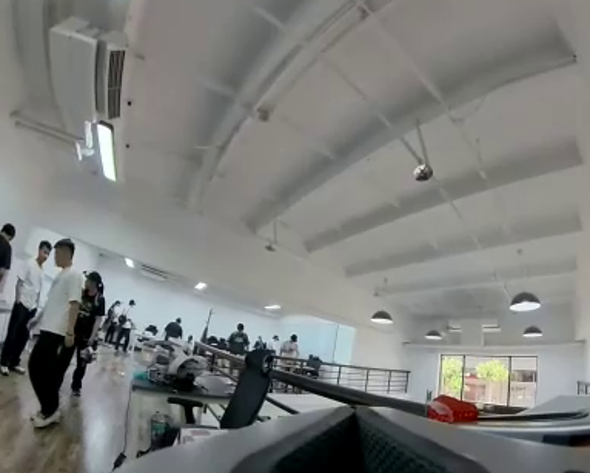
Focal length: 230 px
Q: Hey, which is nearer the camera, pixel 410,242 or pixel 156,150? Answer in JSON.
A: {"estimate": "pixel 156,150"}
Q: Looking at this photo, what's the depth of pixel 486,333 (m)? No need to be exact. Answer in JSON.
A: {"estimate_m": 4.2}
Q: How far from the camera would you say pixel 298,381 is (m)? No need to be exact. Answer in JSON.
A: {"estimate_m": 1.2}
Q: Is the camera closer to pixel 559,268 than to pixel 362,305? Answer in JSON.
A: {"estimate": true}
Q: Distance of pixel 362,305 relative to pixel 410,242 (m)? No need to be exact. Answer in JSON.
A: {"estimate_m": 2.5}
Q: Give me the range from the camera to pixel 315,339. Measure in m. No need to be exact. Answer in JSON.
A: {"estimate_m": 5.4}
